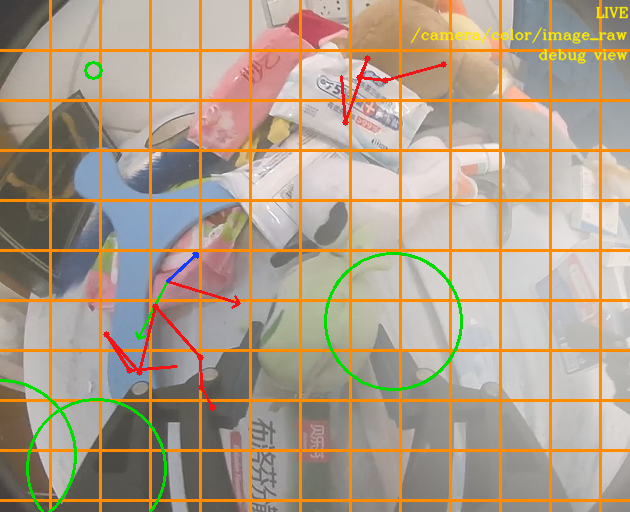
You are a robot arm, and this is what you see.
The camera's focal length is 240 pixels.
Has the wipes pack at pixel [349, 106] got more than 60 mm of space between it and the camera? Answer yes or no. yes
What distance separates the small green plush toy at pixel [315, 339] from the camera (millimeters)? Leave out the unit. 85
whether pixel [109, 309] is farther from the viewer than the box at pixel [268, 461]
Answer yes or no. yes
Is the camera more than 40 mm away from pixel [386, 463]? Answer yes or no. yes
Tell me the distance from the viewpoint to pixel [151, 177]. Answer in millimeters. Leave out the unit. 174
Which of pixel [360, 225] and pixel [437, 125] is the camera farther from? pixel [437, 125]
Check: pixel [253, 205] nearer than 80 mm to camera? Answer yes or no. no
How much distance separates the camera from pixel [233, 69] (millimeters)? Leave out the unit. 132
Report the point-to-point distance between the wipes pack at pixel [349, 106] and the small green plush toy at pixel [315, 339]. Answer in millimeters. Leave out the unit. 155
